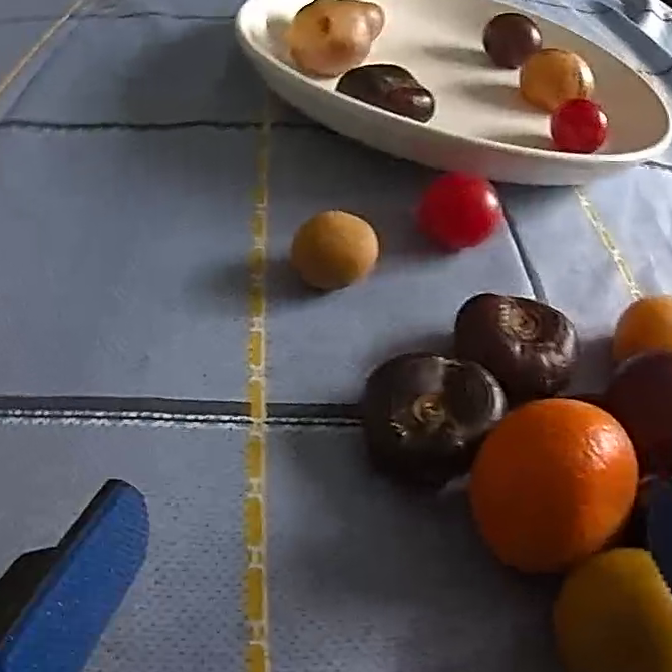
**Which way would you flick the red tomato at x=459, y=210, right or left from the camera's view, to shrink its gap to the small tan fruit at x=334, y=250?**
left

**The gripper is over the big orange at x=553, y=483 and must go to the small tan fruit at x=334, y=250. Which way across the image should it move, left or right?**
left

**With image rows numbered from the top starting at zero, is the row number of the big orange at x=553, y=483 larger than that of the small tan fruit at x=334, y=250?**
yes

